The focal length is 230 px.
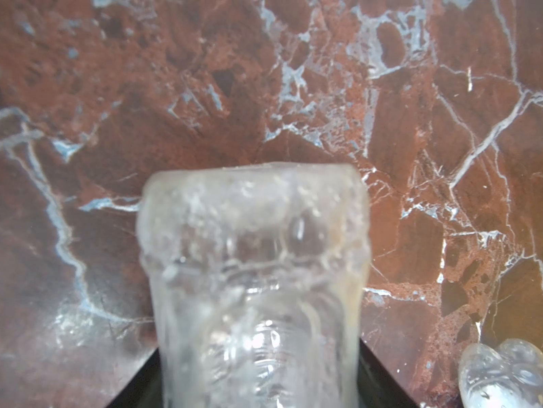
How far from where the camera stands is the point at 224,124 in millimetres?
93

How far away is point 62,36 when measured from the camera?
0.072 meters

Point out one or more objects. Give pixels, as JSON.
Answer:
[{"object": "clear bottle", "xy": [252, 264]}]

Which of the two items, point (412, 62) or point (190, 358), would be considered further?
point (412, 62)

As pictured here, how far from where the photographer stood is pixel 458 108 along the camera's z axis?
13.6 centimetres

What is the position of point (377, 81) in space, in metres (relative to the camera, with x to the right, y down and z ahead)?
(0.052, -0.056, 0.115)

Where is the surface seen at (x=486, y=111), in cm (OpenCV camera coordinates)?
(13.0, -5.3, 14.4)

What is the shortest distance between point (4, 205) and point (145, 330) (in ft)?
0.211

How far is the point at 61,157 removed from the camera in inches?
2.99

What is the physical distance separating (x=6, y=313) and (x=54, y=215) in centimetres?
3.6

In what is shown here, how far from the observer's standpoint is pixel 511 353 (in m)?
0.156

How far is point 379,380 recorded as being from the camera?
0.064m

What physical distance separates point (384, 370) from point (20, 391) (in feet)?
0.423

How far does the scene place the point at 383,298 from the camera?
0.138 meters

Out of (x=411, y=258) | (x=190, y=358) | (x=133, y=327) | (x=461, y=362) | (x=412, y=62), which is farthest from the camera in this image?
(x=461, y=362)

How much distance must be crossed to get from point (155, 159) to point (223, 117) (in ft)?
0.101

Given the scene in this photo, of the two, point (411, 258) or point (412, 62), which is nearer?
point (412, 62)

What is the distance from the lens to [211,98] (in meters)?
0.090
